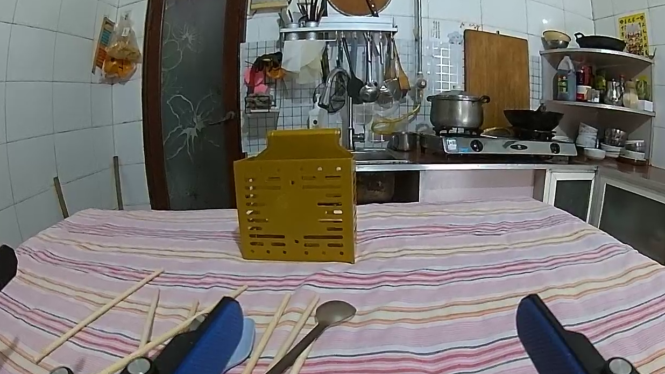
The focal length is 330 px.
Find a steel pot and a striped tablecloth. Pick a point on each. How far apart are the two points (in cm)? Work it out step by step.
Steel pot: at (458, 111), depth ≈ 135.4 cm
Striped tablecloth: at (484, 277), depth ≈ 35.3 cm
Offset across the image ≈ 51.7 cm
Depth offset = 135.4 − 35.3 = 100.1 cm
Distance = √(offset across the image² + depth offset²) = √(51.7² + 100.1²) = 112.7 cm
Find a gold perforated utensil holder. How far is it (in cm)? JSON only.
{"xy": [296, 204], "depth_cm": 39.5}
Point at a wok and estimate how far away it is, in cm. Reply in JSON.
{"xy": [532, 118], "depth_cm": 142.1}
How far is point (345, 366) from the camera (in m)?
0.22
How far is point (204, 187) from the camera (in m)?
1.68
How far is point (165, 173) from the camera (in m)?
1.62
